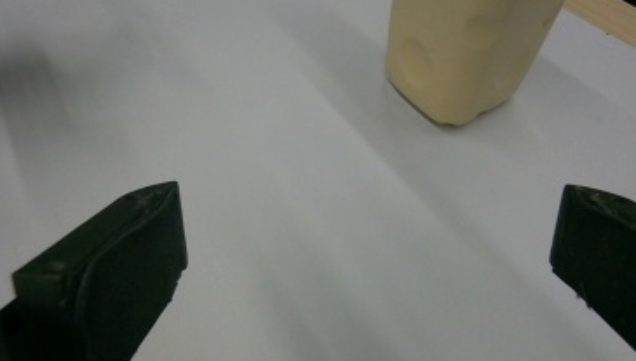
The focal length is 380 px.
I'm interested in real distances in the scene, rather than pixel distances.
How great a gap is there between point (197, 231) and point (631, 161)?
0.288 meters

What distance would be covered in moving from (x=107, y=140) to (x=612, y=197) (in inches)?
11.65

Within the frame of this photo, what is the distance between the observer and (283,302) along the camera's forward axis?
0.208 metres

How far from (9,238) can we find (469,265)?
27.5 cm

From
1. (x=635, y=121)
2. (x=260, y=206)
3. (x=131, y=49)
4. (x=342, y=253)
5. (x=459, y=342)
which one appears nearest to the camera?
(x=459, y=342)

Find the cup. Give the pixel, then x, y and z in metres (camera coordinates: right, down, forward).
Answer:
(471, 35), at (0.083, -0.078, 0.198)

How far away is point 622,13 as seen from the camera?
0.364 metres

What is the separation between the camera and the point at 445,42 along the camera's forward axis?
0.702ft

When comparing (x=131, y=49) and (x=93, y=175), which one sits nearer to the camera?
(x=93, y=175)

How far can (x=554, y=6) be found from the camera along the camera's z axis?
0.203 metres

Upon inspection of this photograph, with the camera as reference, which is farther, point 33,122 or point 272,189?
point 33,122

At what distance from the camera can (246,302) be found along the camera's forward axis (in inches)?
8.24

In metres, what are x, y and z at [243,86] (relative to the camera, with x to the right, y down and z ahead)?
(-0.059, -0.075, 0.302)

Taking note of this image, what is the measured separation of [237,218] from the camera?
0.779ft

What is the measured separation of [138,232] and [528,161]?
0.824ft

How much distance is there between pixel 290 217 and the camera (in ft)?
0.776

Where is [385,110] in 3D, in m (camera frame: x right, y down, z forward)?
(0.051, -0.052, 0.280)

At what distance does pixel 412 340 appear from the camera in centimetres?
19.3
